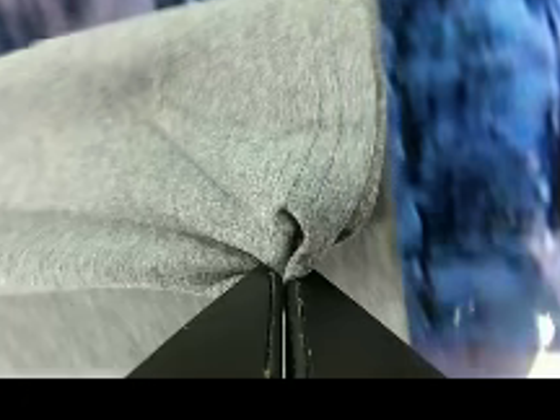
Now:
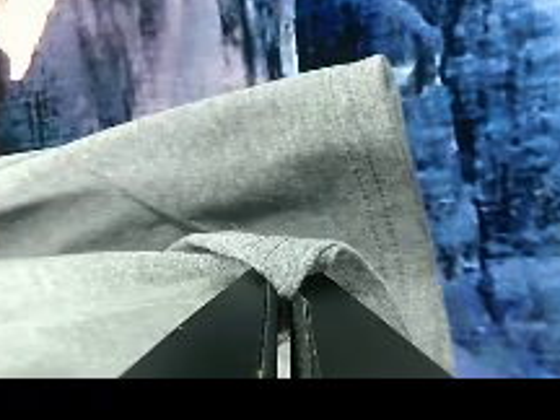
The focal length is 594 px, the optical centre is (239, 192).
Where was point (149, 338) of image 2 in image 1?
[90, 367]
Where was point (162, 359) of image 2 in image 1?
on the gripper
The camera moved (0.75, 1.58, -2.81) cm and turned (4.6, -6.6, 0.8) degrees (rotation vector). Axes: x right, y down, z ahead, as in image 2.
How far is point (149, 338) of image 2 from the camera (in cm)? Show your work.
Same point in image 1: (90, 367)
Lens distortion: small
Without the rotation = (90, 367) rotated by (-4.6, 6.6, -0.8) degrees = (161, 417)
Parallax in y = 417 - 338 = 79 px
Pixels from centre = 417 - 192 = 225 px
Depth = (focal length * move down - pixels from centre * move ahead) / parallax = (594 * 1.58 - 225 * (-2.81)) / 79 = (938.52 - (-632.25)) / 79 = 1570.77 / 79 = 19.9 cm
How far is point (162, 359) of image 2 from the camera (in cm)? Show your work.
Same point in image 1: it moves with the camera, so can't triangulate
Estimated depth ≈ 10.8 cm
